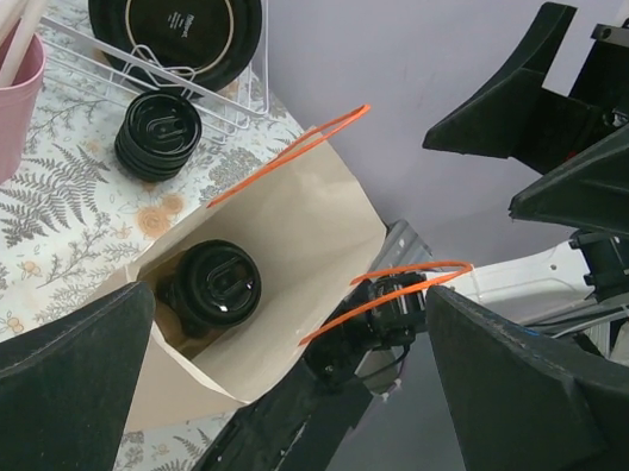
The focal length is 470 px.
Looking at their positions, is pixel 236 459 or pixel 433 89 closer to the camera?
pixel 236 459

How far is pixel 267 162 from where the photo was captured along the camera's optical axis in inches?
29.68

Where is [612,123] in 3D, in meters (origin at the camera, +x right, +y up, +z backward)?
(0.182, 0.069, -0.291)

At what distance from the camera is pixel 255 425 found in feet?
1.785

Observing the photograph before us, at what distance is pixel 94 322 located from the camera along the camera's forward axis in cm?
10.5

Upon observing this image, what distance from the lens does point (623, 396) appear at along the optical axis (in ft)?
0.212

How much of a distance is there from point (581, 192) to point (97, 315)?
228 millimetres

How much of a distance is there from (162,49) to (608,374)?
2.076 feet

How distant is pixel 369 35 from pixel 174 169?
39.9cm

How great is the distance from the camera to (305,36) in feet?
2.647

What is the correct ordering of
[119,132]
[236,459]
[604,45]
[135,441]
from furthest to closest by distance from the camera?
[119,132], [236,459], [135,441], [604,45]

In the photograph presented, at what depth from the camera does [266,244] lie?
1.549ft

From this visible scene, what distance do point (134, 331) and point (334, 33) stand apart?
0.750 metres

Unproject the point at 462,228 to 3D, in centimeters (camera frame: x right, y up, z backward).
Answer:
(26.5, 1.2, -84.9)

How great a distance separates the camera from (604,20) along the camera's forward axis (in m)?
0.605

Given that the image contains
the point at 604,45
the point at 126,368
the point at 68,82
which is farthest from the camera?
the point at 68,82

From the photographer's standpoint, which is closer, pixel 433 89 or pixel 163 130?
pixel 163 130

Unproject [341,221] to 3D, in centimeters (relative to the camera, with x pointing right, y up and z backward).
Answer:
(2.3, 1.2, -41.8)

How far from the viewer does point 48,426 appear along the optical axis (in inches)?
3.34

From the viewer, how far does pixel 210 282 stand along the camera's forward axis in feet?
1.453

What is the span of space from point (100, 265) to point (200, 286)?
0.153 meters

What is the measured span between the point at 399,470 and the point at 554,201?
0.530m

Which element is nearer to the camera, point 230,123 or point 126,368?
point 126,368
